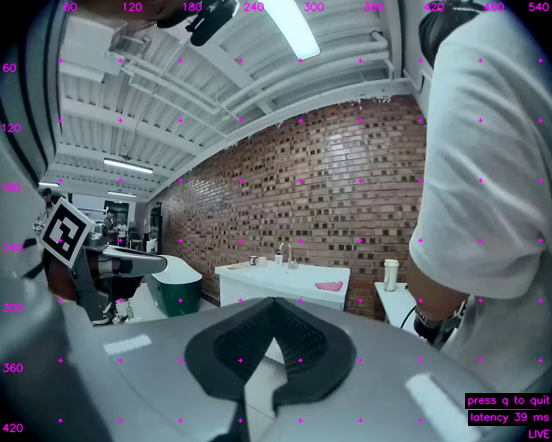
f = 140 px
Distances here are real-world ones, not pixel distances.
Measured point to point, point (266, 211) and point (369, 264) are 1.10 m apart.
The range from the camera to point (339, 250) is 1.10 m.
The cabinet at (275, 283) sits 0.81 m from the camera.
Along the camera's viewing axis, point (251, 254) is 1.56 m out.
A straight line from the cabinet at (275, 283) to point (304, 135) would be 1.45 m long.
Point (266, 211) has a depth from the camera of 1.51 m.
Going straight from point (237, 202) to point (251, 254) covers 0.69 m.
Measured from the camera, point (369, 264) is 0.96 m away.
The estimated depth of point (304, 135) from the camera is 1.37 m.
